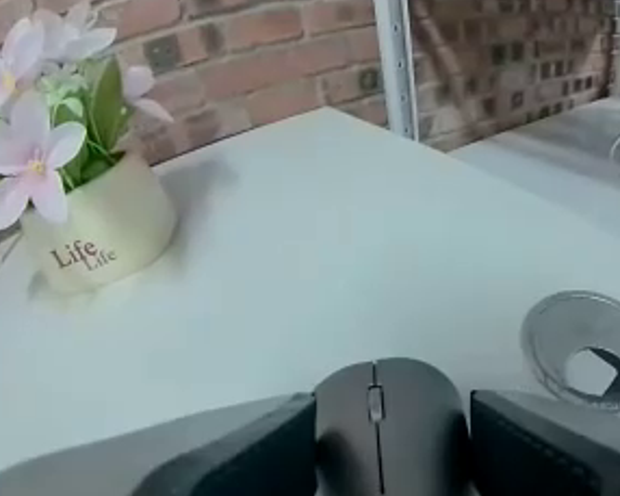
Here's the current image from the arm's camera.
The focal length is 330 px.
Estimate depth: the spot at [512, 276]. I need it in centimeters.
=> 15.3 cm
Estimate depth: the spot at [358, 170]. I need it in centimeters.
=> 29.8 cm
Estimate depth: the spot at [415, 406]. I need it in centimeters.
=> 9.6 cm
Estimate depth: the spot at [499, 226]. I need it in centimeters.
=> 18.6 cm
